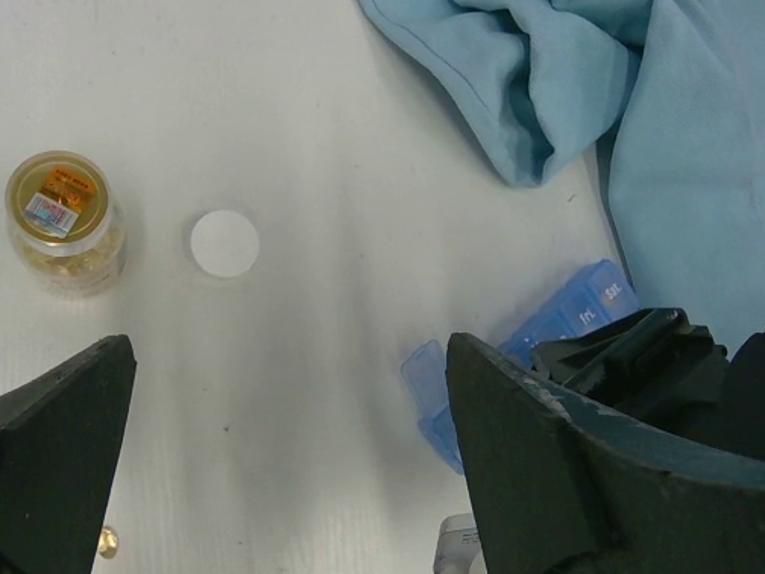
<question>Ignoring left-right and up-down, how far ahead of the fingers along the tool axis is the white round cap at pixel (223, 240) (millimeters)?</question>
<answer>149</answer>
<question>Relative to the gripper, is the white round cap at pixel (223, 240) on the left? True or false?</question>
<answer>true</answer>
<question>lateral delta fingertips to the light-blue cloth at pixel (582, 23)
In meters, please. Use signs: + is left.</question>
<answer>-0.190</answer>
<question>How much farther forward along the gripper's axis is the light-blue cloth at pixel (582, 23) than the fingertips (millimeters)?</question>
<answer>284</answer>
